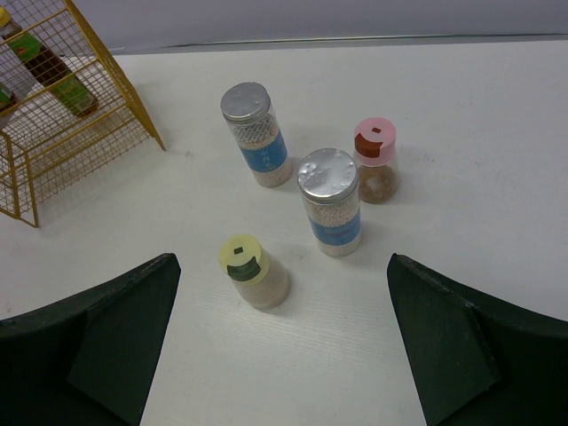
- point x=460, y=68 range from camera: 21.4 inches
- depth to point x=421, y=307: 4.3 inches
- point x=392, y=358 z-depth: 14.7 inches
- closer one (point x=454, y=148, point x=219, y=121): point x=454, y=148
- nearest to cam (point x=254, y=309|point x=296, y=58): point x=254, y=309
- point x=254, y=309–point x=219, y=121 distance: 13.2 inches
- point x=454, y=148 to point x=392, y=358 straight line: 11.4 inches
